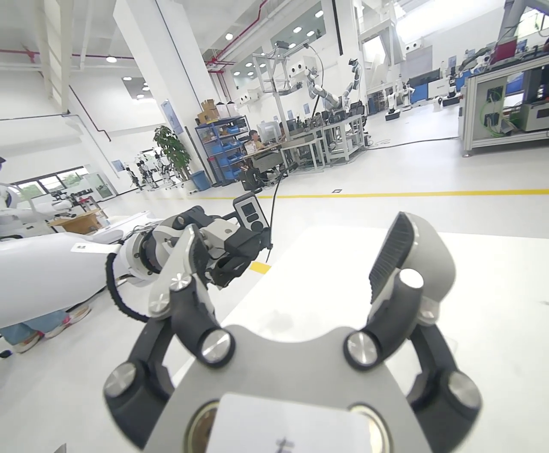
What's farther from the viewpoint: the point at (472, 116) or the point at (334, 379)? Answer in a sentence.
Comparing how far the point at (472, 116) and the point at (334, 379) are from the camera, the farther is the point at (472, 116).
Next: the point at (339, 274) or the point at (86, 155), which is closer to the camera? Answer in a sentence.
Out of the point at (339, 274) and the point at (86, 155), closest to the camera is the point at (339, 274).
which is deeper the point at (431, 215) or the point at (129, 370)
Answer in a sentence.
As for the point at (431, 215) and the point at (129, 370), the farther away is the point at (431, 215).
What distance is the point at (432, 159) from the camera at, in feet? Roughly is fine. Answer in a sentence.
The distance from the camera to the point at (432, 159) is 9 ft.
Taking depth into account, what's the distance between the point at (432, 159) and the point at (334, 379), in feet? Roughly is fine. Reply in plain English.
Straight-line distance, the point at (432, 159) to the point at (334, 379): 12 ft.
